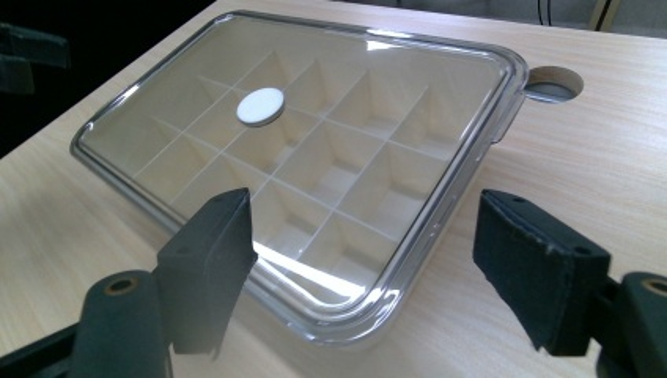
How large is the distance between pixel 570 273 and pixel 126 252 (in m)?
0.329

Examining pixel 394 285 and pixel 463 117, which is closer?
pixel 394 285

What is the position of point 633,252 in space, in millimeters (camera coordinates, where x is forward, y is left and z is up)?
(201, -178, -38)

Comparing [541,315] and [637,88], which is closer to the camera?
[541,315]

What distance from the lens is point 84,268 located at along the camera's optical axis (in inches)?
11.85

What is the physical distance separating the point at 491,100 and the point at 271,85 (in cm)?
22.5

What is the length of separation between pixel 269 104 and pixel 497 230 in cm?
18.4

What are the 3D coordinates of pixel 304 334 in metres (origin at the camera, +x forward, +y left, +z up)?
(0.139, 0.012, -0.060)

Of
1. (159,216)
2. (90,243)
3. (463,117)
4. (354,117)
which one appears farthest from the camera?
(90,243)

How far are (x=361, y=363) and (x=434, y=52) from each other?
21.1 cm

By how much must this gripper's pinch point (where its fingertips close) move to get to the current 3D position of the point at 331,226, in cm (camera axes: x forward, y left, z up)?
(10.4, 1.0, -1.7)

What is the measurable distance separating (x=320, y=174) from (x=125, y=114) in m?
0.179

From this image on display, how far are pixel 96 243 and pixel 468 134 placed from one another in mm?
330

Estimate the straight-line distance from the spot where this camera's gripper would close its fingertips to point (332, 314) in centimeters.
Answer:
5.3

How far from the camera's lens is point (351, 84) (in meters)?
0.304

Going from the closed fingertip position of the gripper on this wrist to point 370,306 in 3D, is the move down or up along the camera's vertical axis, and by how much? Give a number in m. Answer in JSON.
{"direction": "down", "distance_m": 0.041}

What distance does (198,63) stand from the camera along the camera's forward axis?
33.9 centimetres

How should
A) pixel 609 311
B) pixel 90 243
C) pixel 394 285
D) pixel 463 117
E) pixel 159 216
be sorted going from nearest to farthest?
pixel 609 311, pixel 394 285, pixel 159 216, pixel 463 117, pixel 90 243

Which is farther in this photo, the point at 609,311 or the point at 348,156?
the point at 348,156

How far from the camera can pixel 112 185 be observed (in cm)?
22.5

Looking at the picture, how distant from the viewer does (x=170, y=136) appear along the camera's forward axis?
31.8cm

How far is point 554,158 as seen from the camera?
0.251 metres

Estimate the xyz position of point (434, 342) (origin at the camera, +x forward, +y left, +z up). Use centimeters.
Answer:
(19.9, -6.0, -9.0)

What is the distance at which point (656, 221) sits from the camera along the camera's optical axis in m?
0.208

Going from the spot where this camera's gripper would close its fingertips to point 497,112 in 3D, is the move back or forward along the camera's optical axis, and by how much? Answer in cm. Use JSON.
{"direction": "forward", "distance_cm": 7.7}

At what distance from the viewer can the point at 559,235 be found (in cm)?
7.2

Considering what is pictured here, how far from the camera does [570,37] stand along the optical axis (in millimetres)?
320
